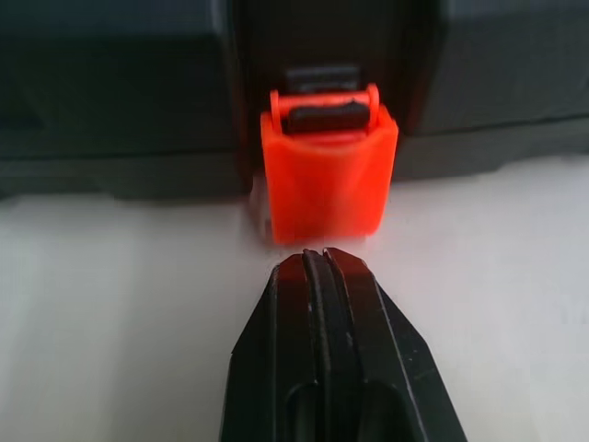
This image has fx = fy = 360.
gripper aperture needed for the orange latch (millimetres)? No need to be exact. Return JSON. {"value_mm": 27}
distance from camera to the orange latch (millimetres)? No need to be exact. Return JSON. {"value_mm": 77}
